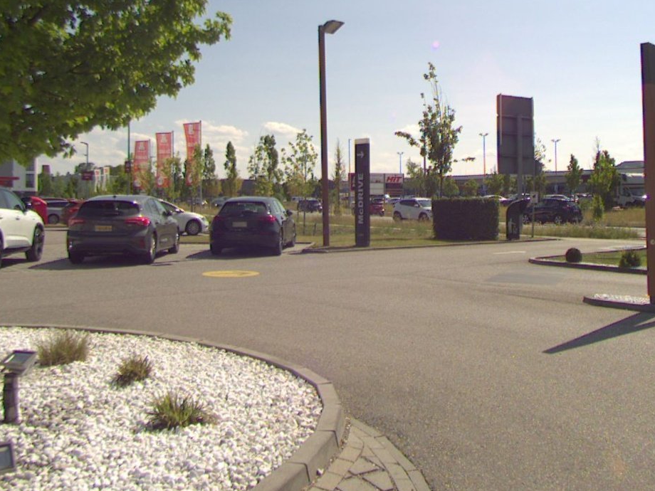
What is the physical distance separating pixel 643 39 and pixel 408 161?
6631 cm

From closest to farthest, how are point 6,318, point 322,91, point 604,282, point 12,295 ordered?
1. point 6,318
2. point 12,295
3. point 604,282
4. point 322,91

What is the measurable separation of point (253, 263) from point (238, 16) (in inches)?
464

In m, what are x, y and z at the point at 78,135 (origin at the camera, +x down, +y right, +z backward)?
(-0.63, -1.47, -4.16)

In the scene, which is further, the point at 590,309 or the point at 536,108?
the point at 536,108

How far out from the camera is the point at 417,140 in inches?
1005

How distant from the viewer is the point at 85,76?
3.31 metres

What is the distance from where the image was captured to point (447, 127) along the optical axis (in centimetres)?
2575

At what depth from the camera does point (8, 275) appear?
12.8 m

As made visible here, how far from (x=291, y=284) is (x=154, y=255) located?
6.85 metres

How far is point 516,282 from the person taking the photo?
1198 centimetres

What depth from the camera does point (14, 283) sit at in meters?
11.6

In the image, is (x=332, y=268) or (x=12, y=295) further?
(x=332, y=268)

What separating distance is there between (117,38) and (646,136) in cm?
744

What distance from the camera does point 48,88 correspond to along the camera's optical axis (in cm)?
355

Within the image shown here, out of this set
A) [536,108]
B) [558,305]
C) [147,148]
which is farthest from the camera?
[147,148]

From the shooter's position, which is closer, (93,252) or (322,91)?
(93,252)

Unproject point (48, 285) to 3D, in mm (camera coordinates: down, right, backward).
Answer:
(595, -4390, -11299)

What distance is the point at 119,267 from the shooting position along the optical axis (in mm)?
14267

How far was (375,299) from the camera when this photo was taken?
9.73m

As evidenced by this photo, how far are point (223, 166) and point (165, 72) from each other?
61979 mm

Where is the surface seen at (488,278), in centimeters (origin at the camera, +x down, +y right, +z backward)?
(55, 287, -1259)

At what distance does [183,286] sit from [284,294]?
6.04 feet
